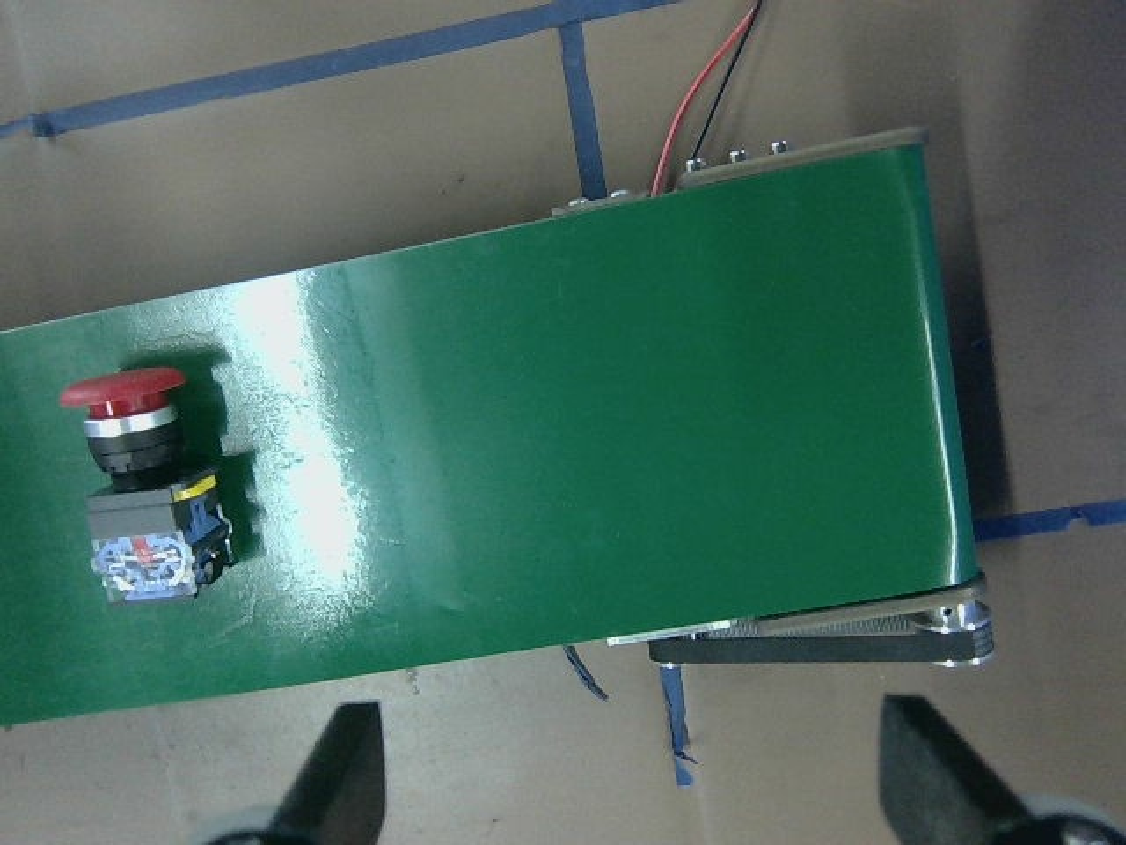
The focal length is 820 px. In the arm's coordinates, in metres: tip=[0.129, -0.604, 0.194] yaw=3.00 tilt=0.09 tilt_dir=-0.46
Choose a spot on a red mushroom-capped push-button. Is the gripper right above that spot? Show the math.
Red mushroom-capped push-button: pixel (134, 391)
Spot straight below the gripper: (634, 553)
Offset right in the image ≈ -0.171 m
Offset up in the image ≈ 0.061 m
Image right, in the arm's axes = (cos(yaw), sin(yaw)) = (cos(3.00), sin(3.00)) = (-0.990, 0.141)
Image up, in the arm's axes = (-sin(yaw), cos(yaw)) = (-0.141, -0.990)
Move = offset right × image right + offset up × image up = -0.171 × (-0.990, 0.141) + 0.061 × (-0.141, -0.990) = (0.161, -0.085) m
New position = tip + move = (0.129, -0.604) + (0.161, -0.085) = (0.290, -0.689) m
Length of the move = √(0.161² + (-0.085)²) = 0.182 m
Lined up (within 0.02 m)? 0.182 ≥ 0.02, so no
